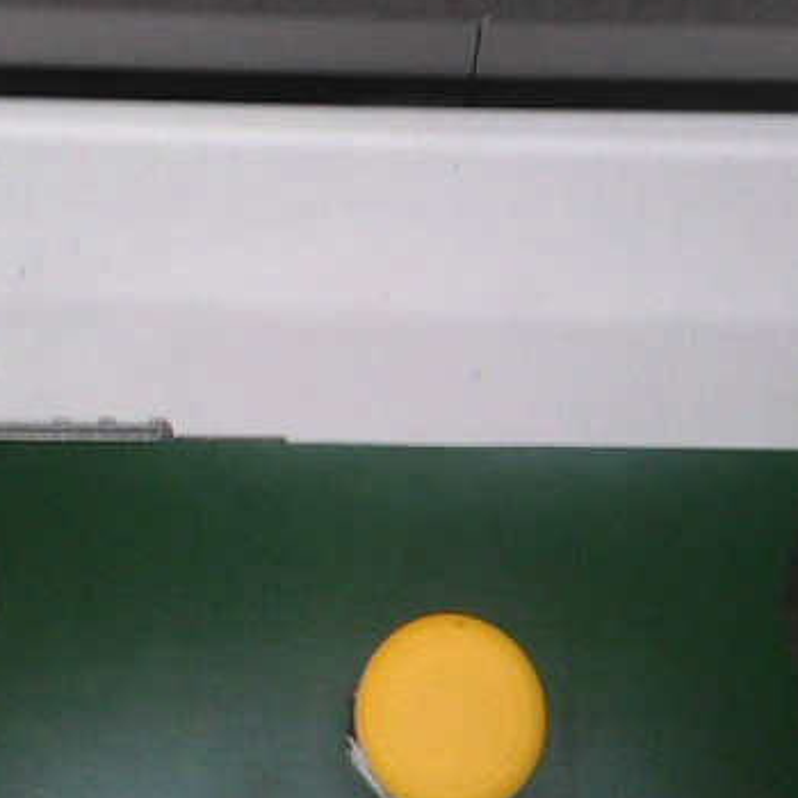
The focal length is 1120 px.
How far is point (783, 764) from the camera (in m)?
0.279
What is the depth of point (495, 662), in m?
0.213
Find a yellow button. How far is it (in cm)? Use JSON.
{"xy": [448, 701], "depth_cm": 20.9}
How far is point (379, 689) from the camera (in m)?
0.211
